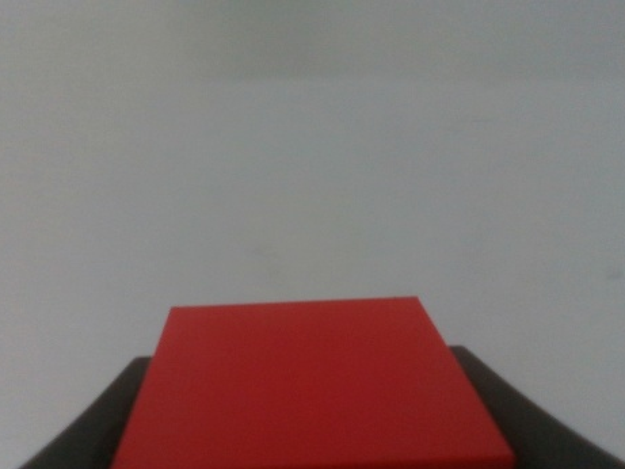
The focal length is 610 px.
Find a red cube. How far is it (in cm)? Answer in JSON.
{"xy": [307, 393], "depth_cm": 8.6}
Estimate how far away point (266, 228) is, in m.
0.23
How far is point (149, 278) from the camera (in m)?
0.23
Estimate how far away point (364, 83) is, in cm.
22.4
